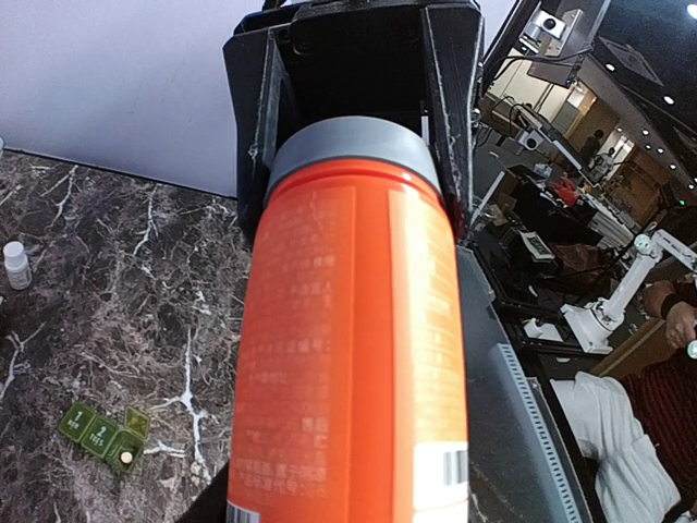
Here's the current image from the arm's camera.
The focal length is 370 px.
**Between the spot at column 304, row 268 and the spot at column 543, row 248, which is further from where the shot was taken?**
spot at column 543, row 248

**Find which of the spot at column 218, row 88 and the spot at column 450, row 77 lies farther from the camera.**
spot at column 218, row 88

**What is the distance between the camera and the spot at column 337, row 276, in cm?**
6.7

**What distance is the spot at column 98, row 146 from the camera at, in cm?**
63.1

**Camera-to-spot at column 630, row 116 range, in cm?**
390.7

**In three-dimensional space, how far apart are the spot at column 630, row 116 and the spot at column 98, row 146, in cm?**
596.6

